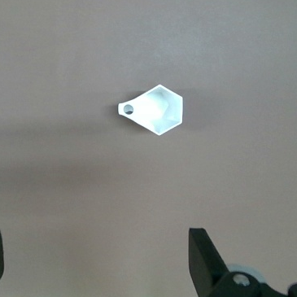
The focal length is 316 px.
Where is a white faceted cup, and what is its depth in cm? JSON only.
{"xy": [157, 111], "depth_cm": 59.8}
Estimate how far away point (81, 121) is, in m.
0.651
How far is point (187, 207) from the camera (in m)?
0.670
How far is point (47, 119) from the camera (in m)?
0.653
